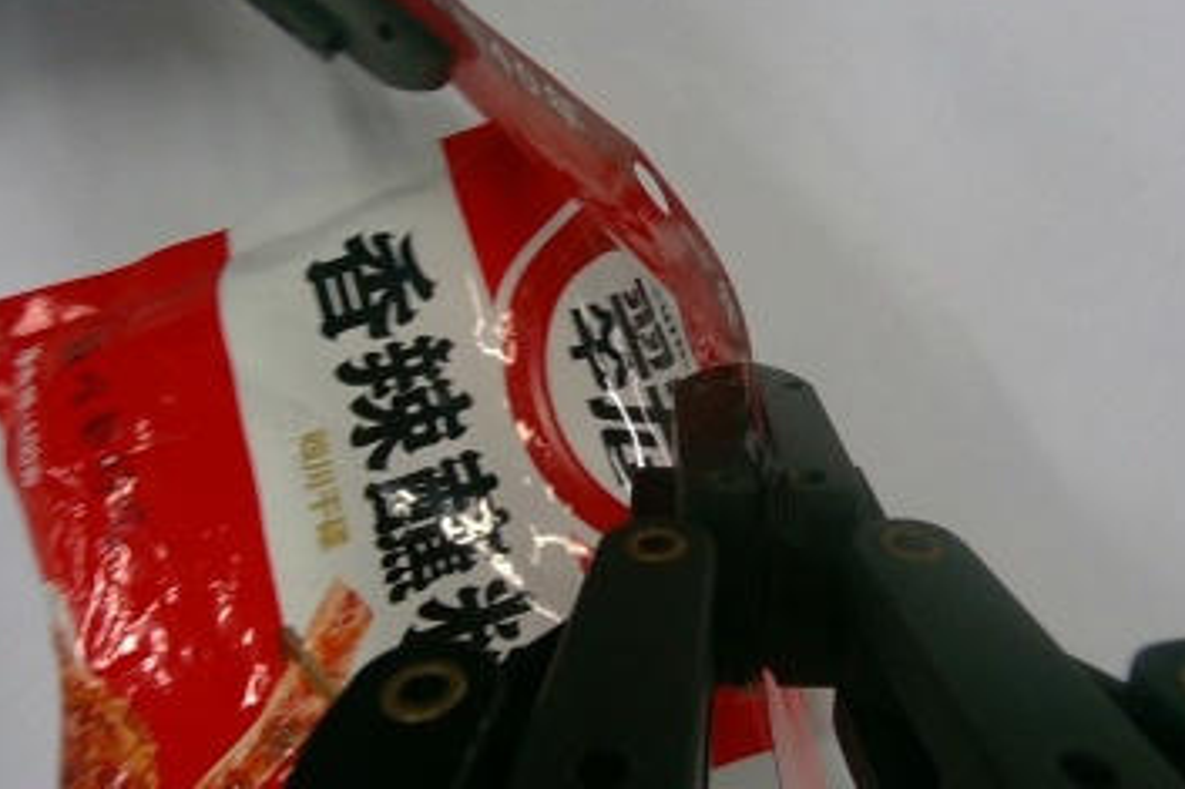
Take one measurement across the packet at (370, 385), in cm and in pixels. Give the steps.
True size ~ 15.4 cm
Opposite edges: (54, 623), (652, 174)
Size in the image = sqrt((652 - 54)**2 + (623 - 174)**2) = 748 px
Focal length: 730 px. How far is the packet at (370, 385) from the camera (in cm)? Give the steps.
Depth = focal length * true size / size in the image = 730 * 15.4 / 748 = 15.0 cm
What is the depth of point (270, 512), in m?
0.151
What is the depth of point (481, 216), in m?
0.172
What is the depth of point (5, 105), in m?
0.209
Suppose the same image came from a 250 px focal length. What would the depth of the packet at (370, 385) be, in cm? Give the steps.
Depth = focal length * true size / size in the image = 250 * 15.4 / 748 = 5.1 cm
